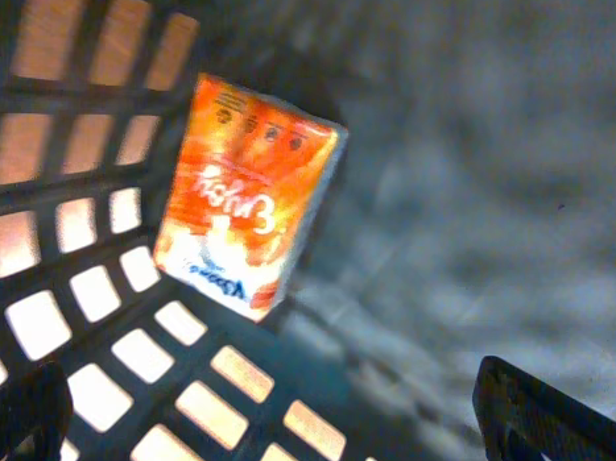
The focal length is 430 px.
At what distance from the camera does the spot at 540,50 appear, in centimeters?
13

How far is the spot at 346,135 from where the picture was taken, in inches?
6

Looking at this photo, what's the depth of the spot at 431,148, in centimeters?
15

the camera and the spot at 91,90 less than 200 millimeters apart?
yes

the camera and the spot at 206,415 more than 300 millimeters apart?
no

